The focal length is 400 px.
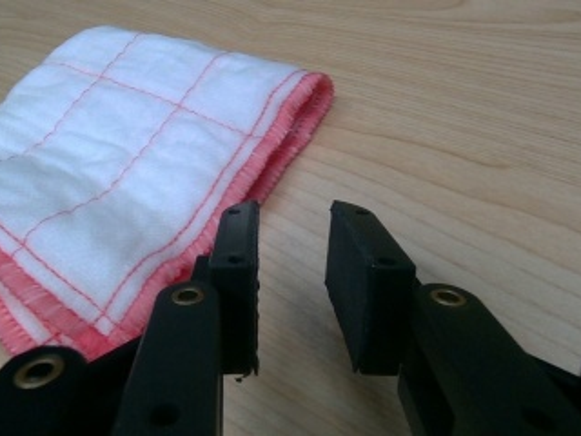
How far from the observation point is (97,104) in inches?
6.35

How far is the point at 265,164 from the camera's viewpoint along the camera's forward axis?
14.2 centimetres

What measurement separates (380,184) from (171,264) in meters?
0.079

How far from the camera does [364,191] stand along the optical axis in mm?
145

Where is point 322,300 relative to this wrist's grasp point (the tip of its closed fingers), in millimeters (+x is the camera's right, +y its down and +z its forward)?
(11, 19, 12)

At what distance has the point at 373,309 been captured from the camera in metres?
0.074

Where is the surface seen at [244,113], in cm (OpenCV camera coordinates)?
(-1.8, -4.0, 15.0)

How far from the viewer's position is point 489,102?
16.1cm

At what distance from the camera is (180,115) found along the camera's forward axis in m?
0.153

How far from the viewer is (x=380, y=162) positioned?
152 millimetres

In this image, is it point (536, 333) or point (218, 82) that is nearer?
point (536, 333)

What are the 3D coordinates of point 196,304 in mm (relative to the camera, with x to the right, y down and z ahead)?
(-16, 15, 67)

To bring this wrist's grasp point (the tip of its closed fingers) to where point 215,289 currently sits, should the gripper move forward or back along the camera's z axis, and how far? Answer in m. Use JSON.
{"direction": "back", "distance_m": 0.042}

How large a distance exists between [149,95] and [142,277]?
0.082 m

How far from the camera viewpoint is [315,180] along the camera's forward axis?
0.151m

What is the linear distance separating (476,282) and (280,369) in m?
0.064

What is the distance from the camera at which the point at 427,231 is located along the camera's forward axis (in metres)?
0.133

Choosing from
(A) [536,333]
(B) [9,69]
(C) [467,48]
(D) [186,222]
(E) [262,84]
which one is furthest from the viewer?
(B) [9,69]

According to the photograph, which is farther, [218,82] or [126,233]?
[218,82]

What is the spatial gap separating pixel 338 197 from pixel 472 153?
0.051 m

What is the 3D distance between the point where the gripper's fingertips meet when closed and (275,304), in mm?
25

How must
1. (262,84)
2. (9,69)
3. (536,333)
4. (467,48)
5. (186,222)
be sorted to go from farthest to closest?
1. (9,69)
2. (467,48)
3. (262,84)
4. (186,222)
5. (536,333)

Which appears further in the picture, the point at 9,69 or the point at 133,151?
the point at 9,69

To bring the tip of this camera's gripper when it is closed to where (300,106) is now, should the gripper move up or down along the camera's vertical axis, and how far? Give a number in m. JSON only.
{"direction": "up", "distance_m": 0.050}

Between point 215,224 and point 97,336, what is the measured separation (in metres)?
0.050

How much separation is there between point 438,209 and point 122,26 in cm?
22.2

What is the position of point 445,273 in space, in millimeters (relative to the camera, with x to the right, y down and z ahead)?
(47, 17, 125)
